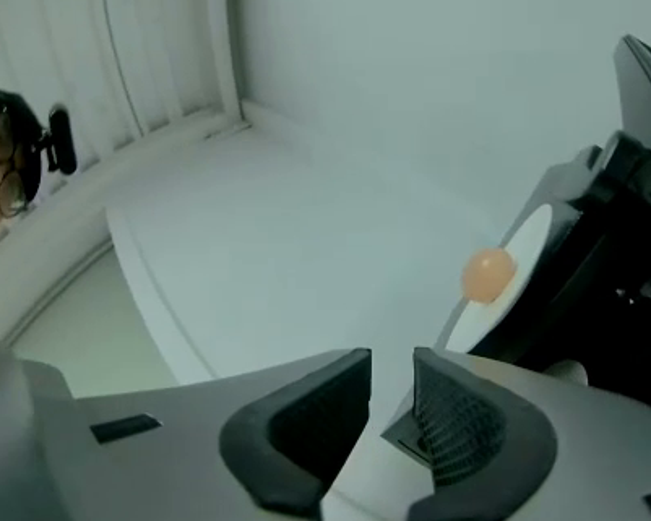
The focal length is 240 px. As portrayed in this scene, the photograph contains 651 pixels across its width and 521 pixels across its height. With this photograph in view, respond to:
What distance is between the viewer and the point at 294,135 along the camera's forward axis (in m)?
1.274

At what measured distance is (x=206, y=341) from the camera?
79.2 cm

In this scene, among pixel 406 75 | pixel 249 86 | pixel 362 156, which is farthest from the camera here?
pixel 249 86

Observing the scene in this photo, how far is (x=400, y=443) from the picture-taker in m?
0.267

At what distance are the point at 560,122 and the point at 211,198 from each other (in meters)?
1.387

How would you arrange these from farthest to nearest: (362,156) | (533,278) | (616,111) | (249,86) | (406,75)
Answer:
(249,86) > (362,156) > (406,75) > (616,111) > (533,278)

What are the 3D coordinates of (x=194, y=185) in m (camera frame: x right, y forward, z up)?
(-0.691, 1.228, 0.360)

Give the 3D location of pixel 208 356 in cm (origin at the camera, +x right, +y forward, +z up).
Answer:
(-37.3, 76.5, -29.8)

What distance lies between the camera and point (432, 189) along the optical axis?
848 mm

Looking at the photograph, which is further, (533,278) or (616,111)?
(616,111)

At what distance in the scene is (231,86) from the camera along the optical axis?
1.347 meters

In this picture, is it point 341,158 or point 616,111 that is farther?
point 341,158

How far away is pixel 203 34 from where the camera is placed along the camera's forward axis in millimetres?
1079

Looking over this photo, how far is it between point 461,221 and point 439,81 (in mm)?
516

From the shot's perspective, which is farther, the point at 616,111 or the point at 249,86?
the point at 249,86

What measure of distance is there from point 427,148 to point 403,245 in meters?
0.390

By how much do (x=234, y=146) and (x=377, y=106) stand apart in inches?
37.53

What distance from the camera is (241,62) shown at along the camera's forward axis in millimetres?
1278

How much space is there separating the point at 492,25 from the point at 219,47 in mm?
1418

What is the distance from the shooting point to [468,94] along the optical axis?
539 mm

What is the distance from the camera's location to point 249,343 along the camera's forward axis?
0.781 meters

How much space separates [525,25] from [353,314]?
979 millimetres

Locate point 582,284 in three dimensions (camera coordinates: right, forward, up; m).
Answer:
(0.154, 0.099, -0.021)
